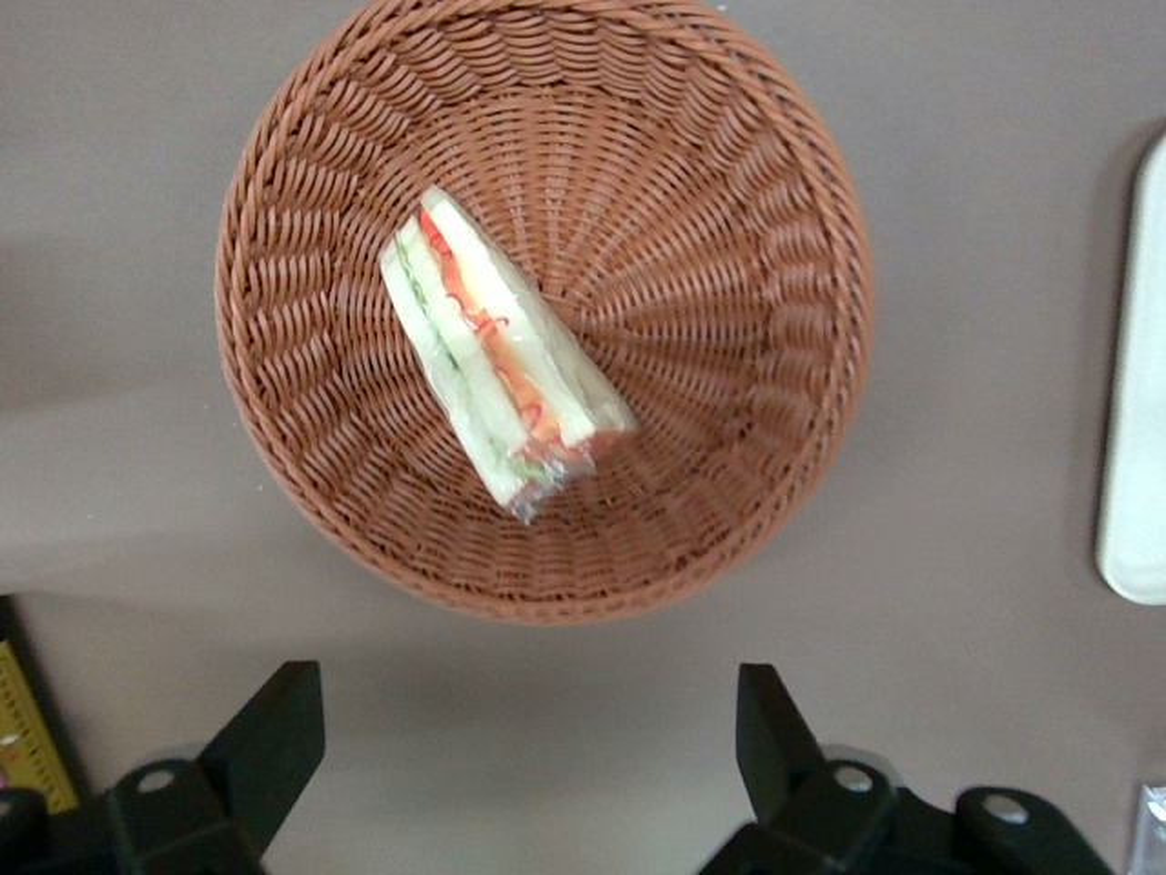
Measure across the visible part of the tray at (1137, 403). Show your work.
True size ≈ 21.5 cm
Opposite edges: (1130, 219), (1130, 600)
Size in the image = 600 - 219 = 381 px
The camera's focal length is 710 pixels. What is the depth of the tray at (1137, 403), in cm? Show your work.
Depth = focal length × true size / size in the image = 710 × 21.5 / 381 = 40.1 cm
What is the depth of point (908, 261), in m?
0.35
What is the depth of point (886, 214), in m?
0.35
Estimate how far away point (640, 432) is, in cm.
36.7
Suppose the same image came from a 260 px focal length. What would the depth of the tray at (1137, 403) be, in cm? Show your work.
Depth = focal length × true size / size in the image = 260 × 21.5 / 381 = 14.7 cm
